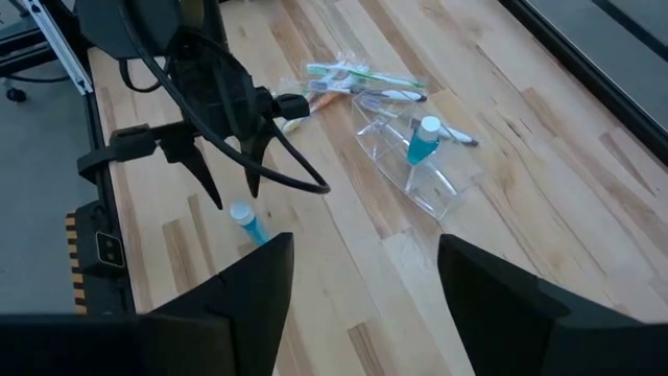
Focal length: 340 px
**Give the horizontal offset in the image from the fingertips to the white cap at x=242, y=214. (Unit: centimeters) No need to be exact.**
Left by 11 centimeters.

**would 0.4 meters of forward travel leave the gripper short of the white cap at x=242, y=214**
Nope.

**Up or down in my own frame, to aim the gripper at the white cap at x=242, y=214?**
Down.

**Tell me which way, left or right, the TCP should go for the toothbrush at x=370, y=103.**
Right.

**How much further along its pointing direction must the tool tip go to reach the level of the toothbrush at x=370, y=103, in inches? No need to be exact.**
Around 18 inches.

